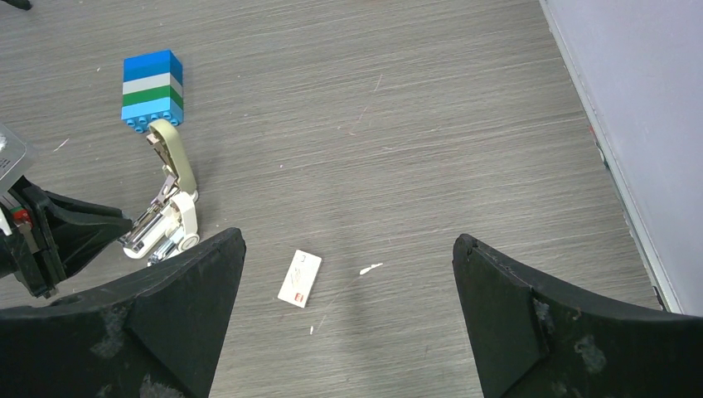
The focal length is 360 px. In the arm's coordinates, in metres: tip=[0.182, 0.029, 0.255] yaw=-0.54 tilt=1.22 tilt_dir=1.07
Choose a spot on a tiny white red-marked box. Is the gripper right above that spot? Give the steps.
Tiny white red-marked box: at (296, 288)
Going straight down, the gripper lands at: (375, 293)
Gap right in the image ~ -0.081 m
Gap up in the image ~ 0.004 m
Image right, in the arm's axes = (cos(yaw), sin(yaw)) = (cos(-0.54), sin(-0.54)) = (0.858, -0.514)
Image up, in the arm's axes = (-sin(yaw), cos(yaw)) = (0.514, 0.858)
Move = gap right * image right + gap up * image up = -0.081 * (0.858, -0.514) + 0.004 * (0.514, 0.858) = (-0.067, 0.045) m
Goal = tip + move = (0.182, 0.029) + (-0.067, 0.045) = (0.115, 0.074) m
Distance to move = sqrt((-0.067)**2 + 0.045**2) = 0.081 m
Lined up (within 0.02 m)? 0.081 >= 0.02, so no
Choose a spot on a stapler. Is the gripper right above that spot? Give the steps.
Stapler: at (167, 221)
Going straight down, the gripper lands at: (375, 293)
Gap right in the image ~ -0.238 m
Gap up in the image ~ 0.079 m
Image right, in the arm's axes = (cos(yaw), sin(yaw)) = (cos(-0.54), sin(-0.54)) = (0.858, -0.514)
Image up, in the arm's axes = (-sin(yaw), cos(yaw)) = (0.514, 0.858)
Move = gap right * image right + gap up * image up = -0.238 * (0.858, -0.514) + 0.079 * (0.514, 0.858) = (-0.164, 0.190) m
Goal = tip + move = (0.182, 0.029) + (-0.164, 0.190) = (0.018, 0.219) m
Distance to move = sqrt((-0.164)**2 + 0.190**2) = 0.251 m
Lined up (within 0.02 m)? 0.251 >= 0.02, so no
